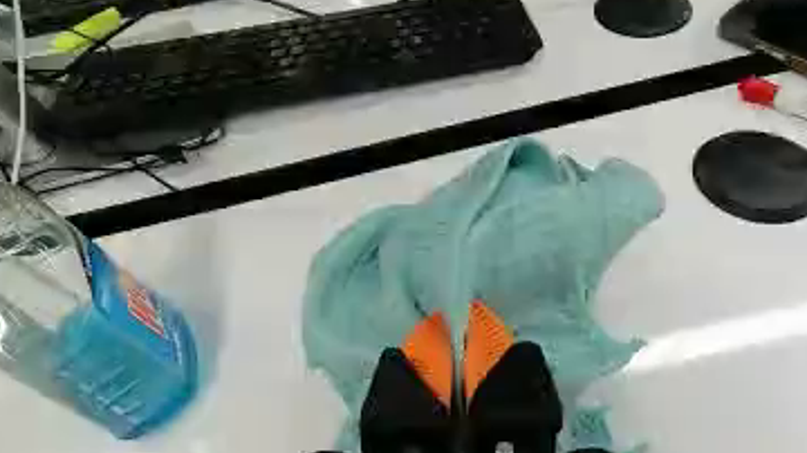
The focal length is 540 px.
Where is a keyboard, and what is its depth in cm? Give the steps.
Location: (180, 84)
Edges: (53, 107), (533, 23)
Size in the image = sqrt((533 - 53)^2 + (107 - 23)^2) = 487 px
Physical size ≈ 42.7 cm
Distance = focal length * physical size / size in the image = 540 * 42.7 / 487 = 47.3 cm
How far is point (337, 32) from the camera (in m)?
0.498
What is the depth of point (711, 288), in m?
0.339
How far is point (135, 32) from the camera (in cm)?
57.6
